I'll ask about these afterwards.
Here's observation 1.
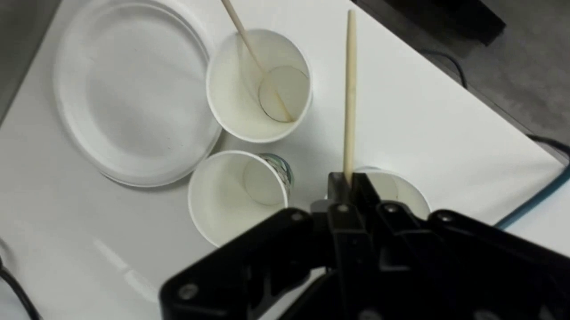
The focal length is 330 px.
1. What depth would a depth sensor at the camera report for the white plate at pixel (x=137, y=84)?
Around 39.9 centimeters.
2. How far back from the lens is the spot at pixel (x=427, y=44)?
The camera is 110.9 centimeters from the spot at pixel (x=427, y=44).
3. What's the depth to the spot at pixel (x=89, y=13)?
Somewhere near 37.9 centimeters.
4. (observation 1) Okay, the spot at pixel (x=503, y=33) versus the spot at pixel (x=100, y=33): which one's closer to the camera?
That's the spot at pixel (x=100, y=33).
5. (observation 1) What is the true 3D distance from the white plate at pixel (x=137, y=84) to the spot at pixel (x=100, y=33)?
7.5 centimeters
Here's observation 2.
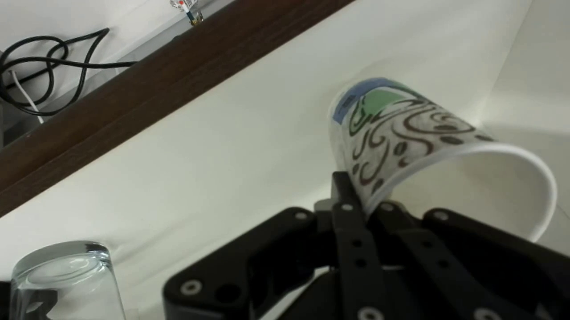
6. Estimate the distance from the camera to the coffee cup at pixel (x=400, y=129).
The depth is 14.6 centimeters.
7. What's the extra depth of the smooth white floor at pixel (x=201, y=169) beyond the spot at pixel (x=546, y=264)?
16.5 centimeters farther.
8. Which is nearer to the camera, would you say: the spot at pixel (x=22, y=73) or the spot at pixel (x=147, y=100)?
The closer one is the spot at pixel (x=147, y=100).
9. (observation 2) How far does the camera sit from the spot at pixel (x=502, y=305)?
The depth is 7.2 centimeters.
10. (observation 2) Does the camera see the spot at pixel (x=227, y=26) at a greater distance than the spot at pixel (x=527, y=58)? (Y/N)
N.
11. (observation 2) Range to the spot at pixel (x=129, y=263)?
Depth: 34.1 centimeters.
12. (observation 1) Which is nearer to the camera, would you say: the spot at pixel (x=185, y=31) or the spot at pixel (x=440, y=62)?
Should be the spot at pixel (x=185, y=31).
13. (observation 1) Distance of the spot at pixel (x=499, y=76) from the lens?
Looks like 107.3 centimeters.
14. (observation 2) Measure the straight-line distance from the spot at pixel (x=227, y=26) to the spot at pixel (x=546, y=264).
Approximately 20.1 centimeters.
